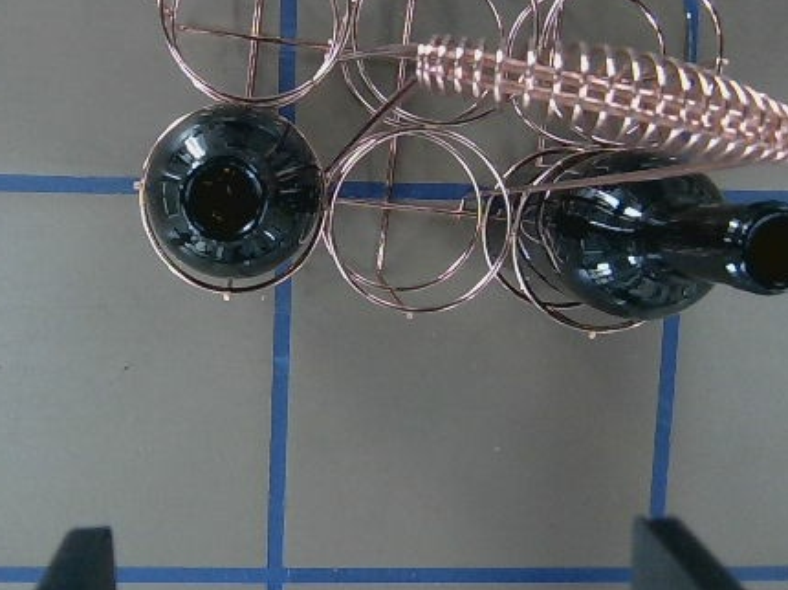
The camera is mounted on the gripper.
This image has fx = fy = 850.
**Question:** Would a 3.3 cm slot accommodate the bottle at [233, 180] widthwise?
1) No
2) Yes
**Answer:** 1)

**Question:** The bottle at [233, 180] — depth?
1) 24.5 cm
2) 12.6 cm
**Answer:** 1)

